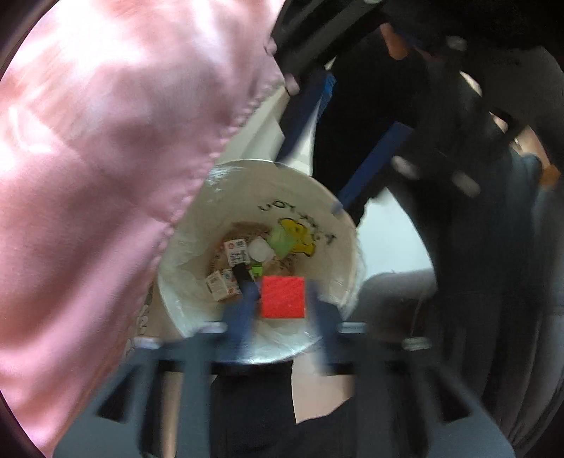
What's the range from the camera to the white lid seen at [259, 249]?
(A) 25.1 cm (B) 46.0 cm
B
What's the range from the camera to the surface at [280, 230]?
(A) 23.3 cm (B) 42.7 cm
B
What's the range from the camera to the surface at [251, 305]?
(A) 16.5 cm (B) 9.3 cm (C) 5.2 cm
B
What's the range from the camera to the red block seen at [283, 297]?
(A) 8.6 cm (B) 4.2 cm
A
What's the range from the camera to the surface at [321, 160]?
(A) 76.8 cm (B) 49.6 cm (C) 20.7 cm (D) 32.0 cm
D
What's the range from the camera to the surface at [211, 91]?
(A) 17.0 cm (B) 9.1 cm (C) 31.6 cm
B
